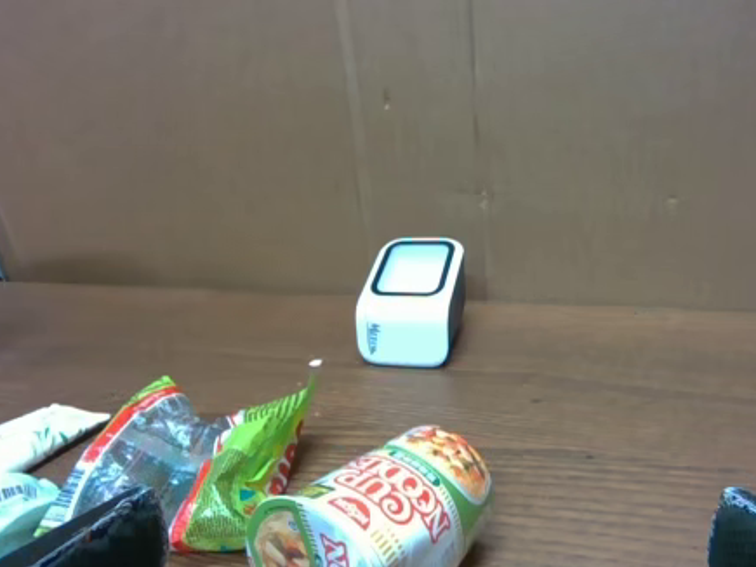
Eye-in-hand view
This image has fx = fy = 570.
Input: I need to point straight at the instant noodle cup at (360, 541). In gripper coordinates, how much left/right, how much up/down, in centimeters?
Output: left 3.1, then down 11.2
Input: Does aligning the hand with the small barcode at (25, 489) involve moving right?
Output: no
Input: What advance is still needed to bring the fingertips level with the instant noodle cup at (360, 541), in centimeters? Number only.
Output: 10.0
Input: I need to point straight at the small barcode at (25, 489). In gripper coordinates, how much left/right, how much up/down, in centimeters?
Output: left 26.4, then down 18.1
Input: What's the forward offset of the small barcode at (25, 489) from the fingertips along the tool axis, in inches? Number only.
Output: 8.0
